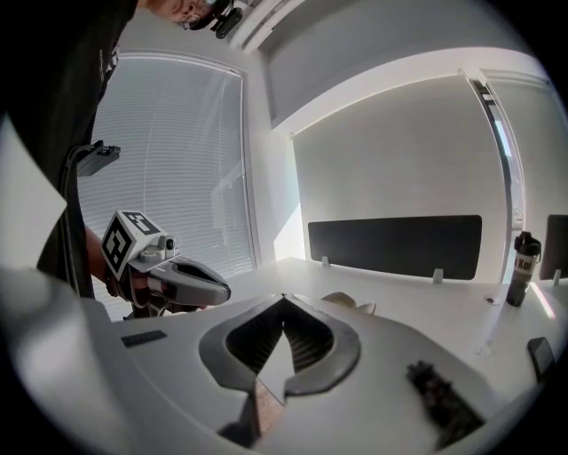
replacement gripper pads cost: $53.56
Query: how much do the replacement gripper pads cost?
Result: the replacement gripper pads cost $53.56.
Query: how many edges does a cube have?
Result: 12 edges
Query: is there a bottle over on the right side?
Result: yes, there's a dark bottle standing on the right.
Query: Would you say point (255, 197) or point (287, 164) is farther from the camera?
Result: Point (287, 164)
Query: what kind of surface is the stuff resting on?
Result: a white tabletop
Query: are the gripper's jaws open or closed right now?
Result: closed, tips touching
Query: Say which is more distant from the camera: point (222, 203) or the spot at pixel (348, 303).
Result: Point (222, 203)
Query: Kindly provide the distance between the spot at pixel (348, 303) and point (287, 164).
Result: 993 mm
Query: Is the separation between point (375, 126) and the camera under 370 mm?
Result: No
